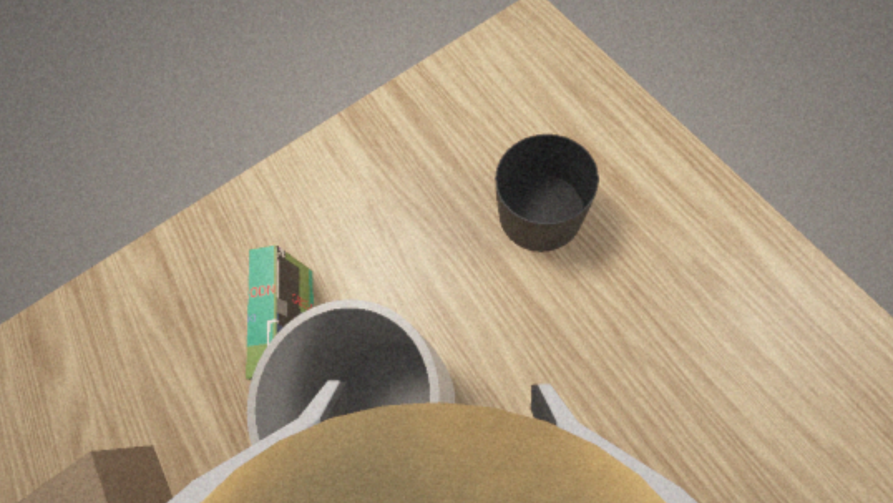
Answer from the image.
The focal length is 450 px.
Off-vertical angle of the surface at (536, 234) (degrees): 1°
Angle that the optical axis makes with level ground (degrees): 69°
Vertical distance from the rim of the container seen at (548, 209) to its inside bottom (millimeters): 52 mm
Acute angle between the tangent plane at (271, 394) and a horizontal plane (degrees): 90°
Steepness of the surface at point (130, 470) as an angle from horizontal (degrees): 90°
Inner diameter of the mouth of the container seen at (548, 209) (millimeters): 65 mm
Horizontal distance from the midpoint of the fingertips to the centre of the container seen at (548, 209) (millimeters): 152 mm
